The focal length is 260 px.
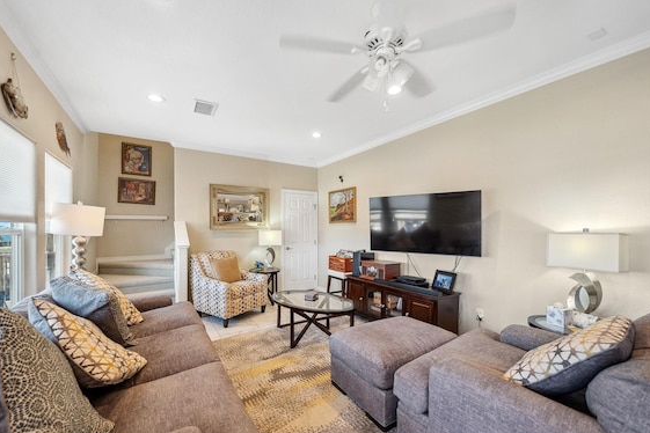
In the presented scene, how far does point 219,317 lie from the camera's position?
332 centimetres

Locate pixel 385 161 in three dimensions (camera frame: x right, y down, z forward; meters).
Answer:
(0.87, -0.80, 3.86)

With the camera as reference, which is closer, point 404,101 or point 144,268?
point 404,101

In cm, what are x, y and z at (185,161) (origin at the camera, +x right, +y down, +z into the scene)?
(-222, -86, 399)

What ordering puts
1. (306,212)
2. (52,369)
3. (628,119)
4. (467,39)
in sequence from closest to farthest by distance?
(52,369), (467,39), (628,119), (306,212)

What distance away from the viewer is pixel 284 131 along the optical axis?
3.58 m

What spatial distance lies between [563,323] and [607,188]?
1.10 m

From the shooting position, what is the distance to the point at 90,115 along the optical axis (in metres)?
2.97

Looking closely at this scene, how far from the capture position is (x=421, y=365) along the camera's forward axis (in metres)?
1.47

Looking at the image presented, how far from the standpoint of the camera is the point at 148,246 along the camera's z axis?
4.29 meters

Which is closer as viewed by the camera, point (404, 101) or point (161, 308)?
point (161, 308)

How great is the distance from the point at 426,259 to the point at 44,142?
406 centimetres

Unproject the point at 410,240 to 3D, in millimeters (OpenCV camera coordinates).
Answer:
(1026, 299, 3161)

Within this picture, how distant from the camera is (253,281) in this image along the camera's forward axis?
12.0 ft

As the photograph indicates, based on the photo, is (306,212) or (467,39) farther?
(306,212)

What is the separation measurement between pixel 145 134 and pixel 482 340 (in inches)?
182

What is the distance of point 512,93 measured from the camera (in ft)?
8.48

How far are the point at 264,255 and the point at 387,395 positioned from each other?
11.5 ft

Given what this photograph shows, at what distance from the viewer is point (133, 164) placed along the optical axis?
13.8 ft

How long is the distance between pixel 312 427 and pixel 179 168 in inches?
152

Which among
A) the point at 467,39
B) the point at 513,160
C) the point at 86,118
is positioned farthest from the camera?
the point at 86,118

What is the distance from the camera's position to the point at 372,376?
1.57m

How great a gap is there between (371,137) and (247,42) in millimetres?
2339
